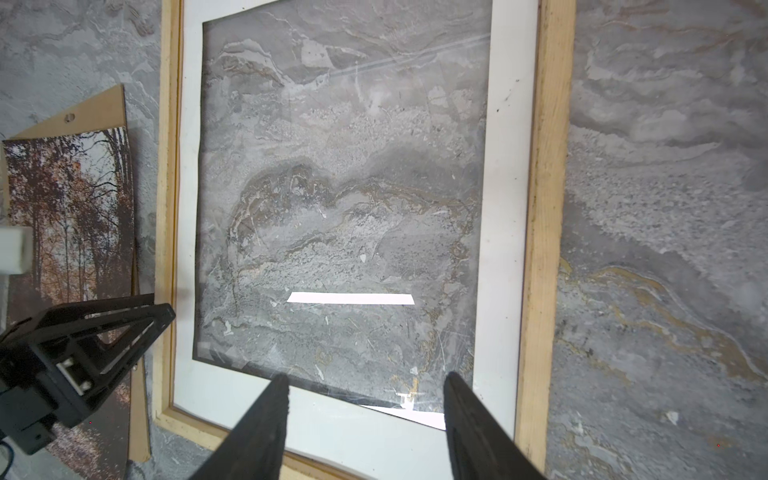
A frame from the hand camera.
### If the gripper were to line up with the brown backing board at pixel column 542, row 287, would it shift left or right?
Right

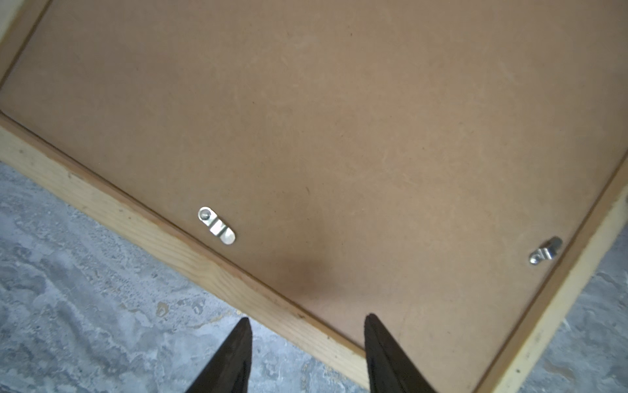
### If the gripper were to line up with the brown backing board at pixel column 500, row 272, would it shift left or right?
Right

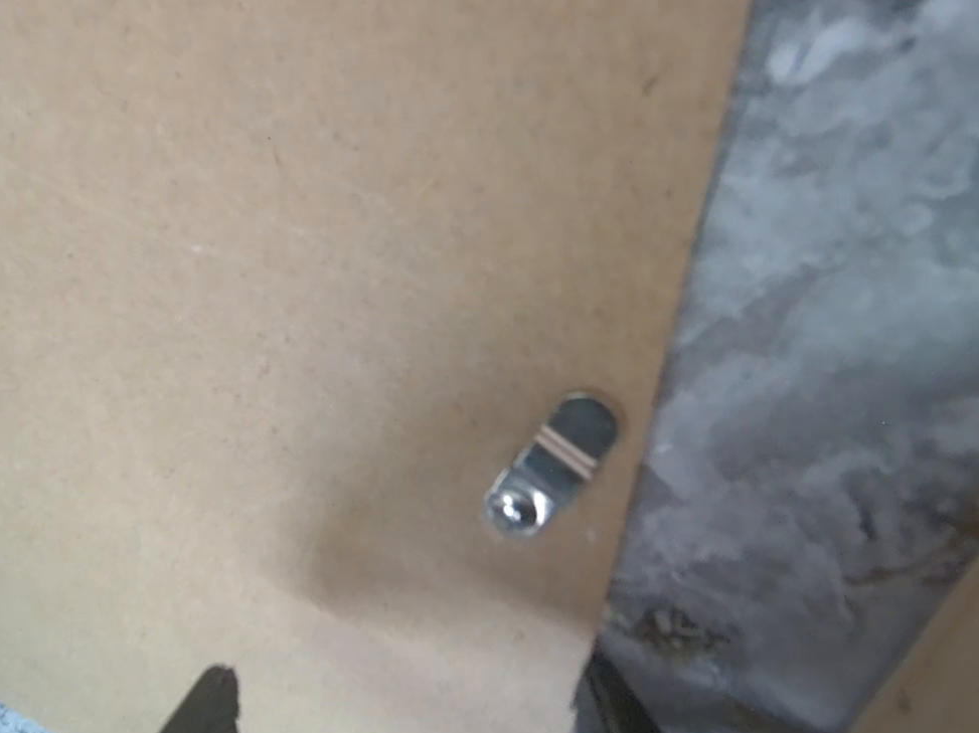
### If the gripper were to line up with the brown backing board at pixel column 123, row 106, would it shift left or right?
Left

